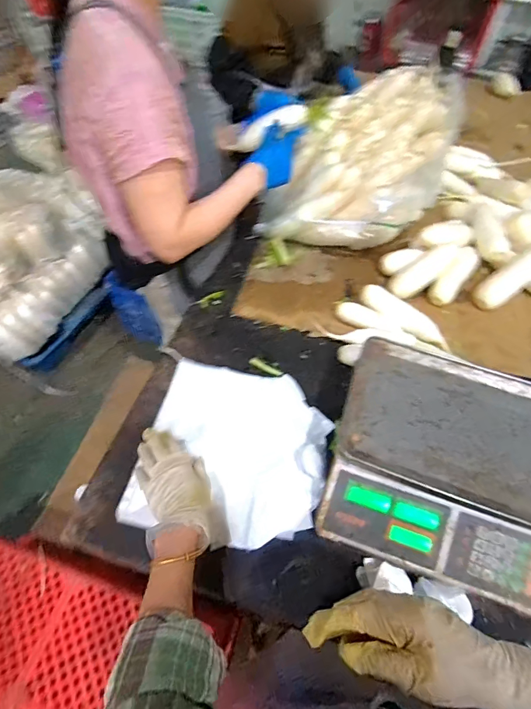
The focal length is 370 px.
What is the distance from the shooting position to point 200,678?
326 mm

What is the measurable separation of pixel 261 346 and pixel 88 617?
581 mm

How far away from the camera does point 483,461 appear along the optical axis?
0.530m

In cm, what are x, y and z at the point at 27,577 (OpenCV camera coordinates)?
(-42.9, 40.0, 66.5)

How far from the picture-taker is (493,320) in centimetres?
81.6

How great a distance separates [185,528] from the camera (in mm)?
442

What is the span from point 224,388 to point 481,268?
2.167 ft

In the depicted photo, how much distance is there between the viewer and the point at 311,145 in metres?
0.878

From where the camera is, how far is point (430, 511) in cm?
51.7

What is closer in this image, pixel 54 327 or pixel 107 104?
pixel 107 104

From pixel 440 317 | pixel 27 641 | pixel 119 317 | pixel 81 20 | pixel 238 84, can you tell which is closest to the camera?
pixel 81 20

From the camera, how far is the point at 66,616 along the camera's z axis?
2.114ft

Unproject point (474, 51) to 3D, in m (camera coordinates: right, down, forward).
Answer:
(0.825, -1.199, 1.463)

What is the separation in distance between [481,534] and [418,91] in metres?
1.111

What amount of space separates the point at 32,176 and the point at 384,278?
1.651m

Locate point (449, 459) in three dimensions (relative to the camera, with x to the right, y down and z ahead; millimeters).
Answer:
(265, 152, 532)

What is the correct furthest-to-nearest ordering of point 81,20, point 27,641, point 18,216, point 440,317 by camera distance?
point 18,216, point 440,317, point 27,641, point 81,20

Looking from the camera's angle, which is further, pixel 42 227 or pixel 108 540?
pixel 42 227

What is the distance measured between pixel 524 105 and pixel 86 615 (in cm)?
194.6

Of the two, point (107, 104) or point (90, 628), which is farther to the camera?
point (90, 628)

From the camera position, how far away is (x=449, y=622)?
0.306m

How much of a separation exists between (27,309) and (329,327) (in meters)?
1.214

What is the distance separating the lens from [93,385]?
1.592m
